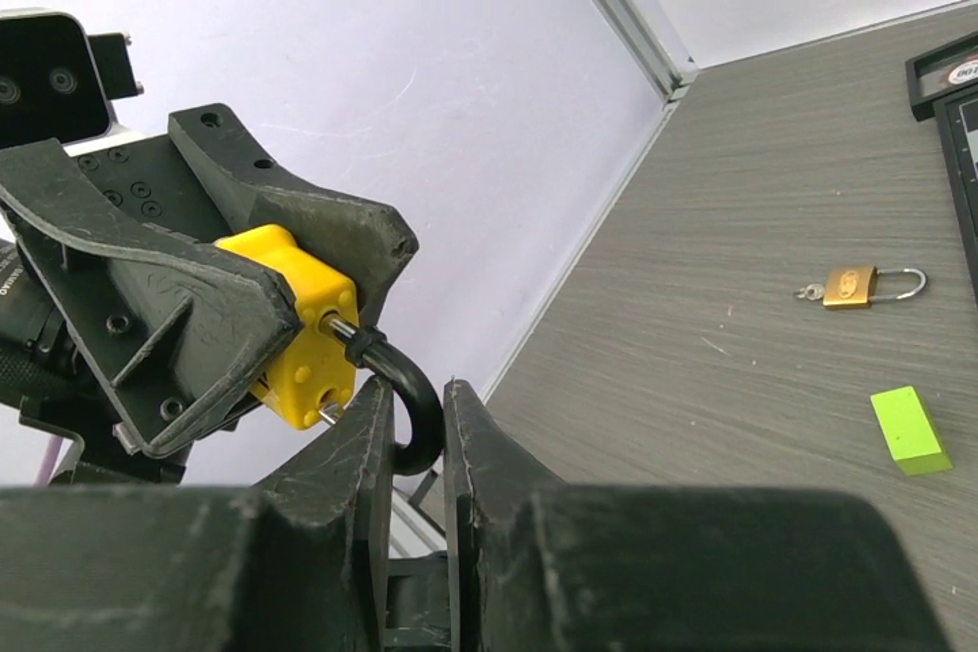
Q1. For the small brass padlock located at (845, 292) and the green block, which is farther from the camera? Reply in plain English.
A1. Of the small brass padlock located at (845, 292) and the green block, the one with the larger depth is the small brass padlock.

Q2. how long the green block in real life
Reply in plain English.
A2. End to end, the green block spans about 5.3 cm.

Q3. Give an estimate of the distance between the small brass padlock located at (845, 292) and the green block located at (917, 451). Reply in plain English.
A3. A string stretched from the small brass padlock located at (845, 292) to the green block located at (917, 451) would measure 15.5 cm.

